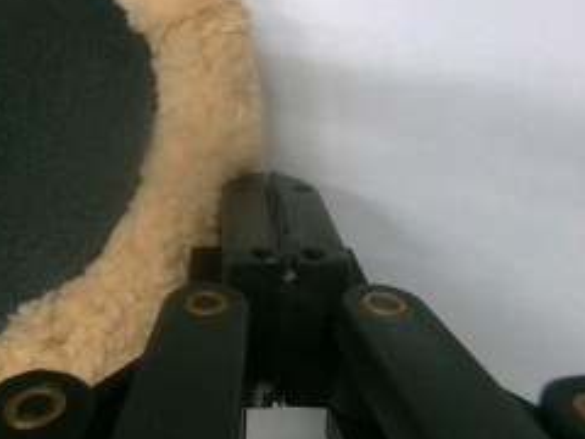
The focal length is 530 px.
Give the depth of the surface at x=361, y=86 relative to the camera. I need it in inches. 5.2 in
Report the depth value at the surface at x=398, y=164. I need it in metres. 0.125 m
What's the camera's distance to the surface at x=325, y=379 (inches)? 3.3 in
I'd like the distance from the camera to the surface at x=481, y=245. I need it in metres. 0.119 m
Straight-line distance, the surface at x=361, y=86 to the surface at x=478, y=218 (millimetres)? 41 mm
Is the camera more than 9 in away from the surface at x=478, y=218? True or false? False
